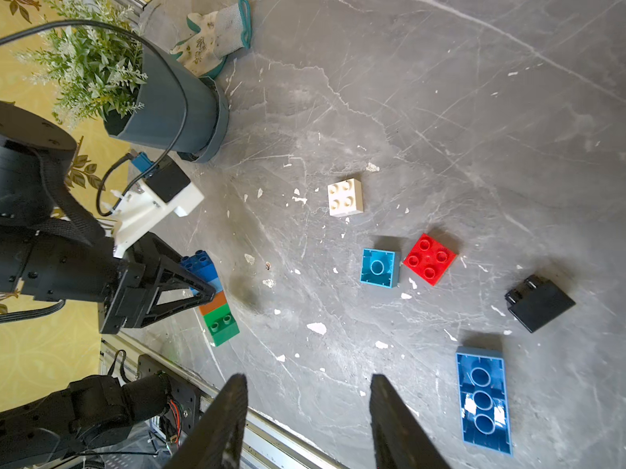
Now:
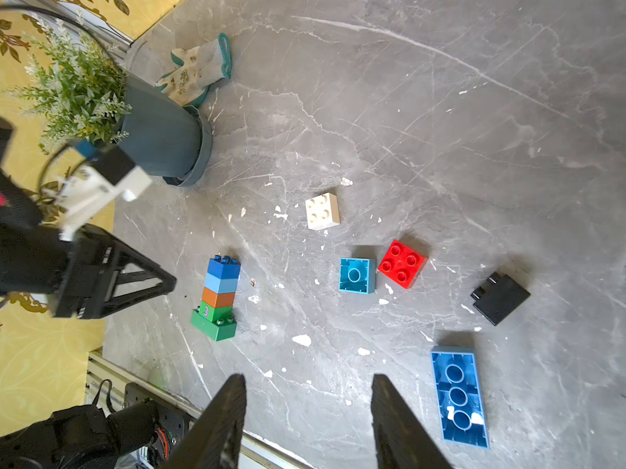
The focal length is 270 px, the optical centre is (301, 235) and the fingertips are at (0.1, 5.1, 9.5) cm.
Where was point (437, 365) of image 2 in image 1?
[461, 366]
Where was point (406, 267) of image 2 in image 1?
[434, 264]
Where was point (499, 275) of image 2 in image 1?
[541, 280]
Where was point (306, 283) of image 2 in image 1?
[323, 271]
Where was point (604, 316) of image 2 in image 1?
out of view
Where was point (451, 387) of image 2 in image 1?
[475, 390]
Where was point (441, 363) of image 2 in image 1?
[466, 365]
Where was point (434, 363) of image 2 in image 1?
[458, 364]
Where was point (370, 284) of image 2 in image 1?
[393, 277]
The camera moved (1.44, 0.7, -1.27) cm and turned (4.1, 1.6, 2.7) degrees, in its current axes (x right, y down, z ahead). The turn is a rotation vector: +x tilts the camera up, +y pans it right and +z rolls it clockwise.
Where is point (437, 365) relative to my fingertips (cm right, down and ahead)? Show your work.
In image 1: (461, 366)
Lens distortion: small
Without the rotation = (461, 366) rotated by (-4.1, -1.6, -2.7) degrees = (463, 380)
Shift in x = 463 - 437 = 26 px
Pixels from centre = 463 - 301 = 162 px
Depth = (focal length * move right - pixels from centre * move ahead) / shift = (270 * 1.44 - 162 * (-1.27)) / 26 = (388.8 - (-205.74)) / 26 = 594.54 / 26 = 22.9 cm
Right of the camera ≈ 11.5 cm
Down from the camera ≈ 10.3 cm
From the fingertips = (right, down, depth) - fingertips = (11.5, 10.3, 22.9) - (0.1, 5.1, 9.5) = (11.4, 5.2, 13.4) cm
Between the fingers? no
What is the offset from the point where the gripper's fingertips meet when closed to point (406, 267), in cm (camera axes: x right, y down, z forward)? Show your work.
In image 1: (434, 264)
Lens distortion: small
Without the rotation = (434, 264) rotated by (-4.1, -1.6, -2.7) degrees = (428, 277)
Shift in x = 428 - 406 = 22 px
Pixels from centre = 428 - 301 = 127 px
Depth = (focal length * move right - pixels from centre * move ahead) / shift = (270 * 1.44 - 127 * (-1.27)) / 22 = (388.8 - (-161.29)) / 22 = 550.09 / 22 = 25.0 cm
Right of the camera ≈ 9.6 cm
Down from the camera ≈ 2.8 cm
From the fingertips = (right, down, depth) - fingertips = (9.6, 2.8, 25.0) - (0.1, 5.1, 9.5) = (9.5, -2.3, 15.5) cm
Between the fingers? no
